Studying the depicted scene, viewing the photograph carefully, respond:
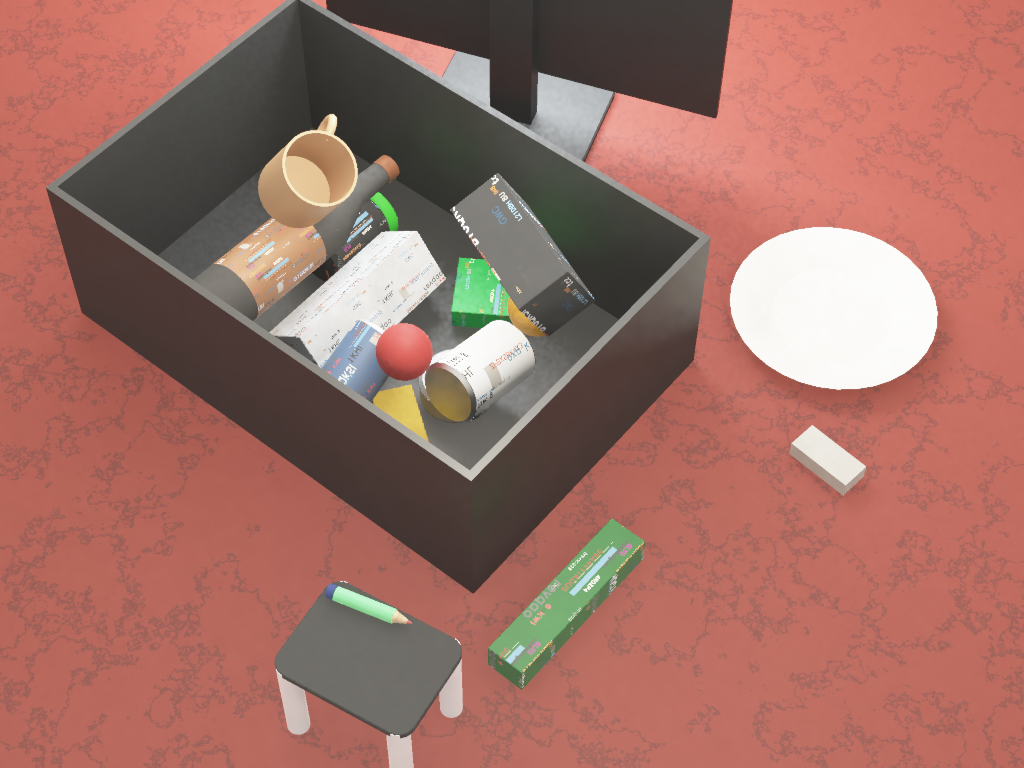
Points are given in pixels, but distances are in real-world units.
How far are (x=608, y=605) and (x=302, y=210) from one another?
53.7 cm

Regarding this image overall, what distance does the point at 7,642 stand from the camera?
6.498ft

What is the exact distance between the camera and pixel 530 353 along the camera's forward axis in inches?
82.42

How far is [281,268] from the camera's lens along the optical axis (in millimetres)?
2090

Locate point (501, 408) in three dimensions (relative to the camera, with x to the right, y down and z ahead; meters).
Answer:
(-0.012, 0.028, 2.157)

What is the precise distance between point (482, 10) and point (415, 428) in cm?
55.8

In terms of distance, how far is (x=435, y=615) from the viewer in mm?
2003

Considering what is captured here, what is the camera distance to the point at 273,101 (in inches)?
90.97

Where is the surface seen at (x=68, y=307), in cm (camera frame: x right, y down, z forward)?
(-52.4, -9.0, 224.2)

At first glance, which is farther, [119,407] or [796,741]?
[119,407]

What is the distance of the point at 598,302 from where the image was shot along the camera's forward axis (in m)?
2.24

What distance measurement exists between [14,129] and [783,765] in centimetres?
125.4

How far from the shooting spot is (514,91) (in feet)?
7.77

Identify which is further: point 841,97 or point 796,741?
point 841,97

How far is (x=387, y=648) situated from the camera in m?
1.83

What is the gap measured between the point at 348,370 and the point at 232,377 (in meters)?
0.13

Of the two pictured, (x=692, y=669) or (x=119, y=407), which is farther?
(x=119, y=407)
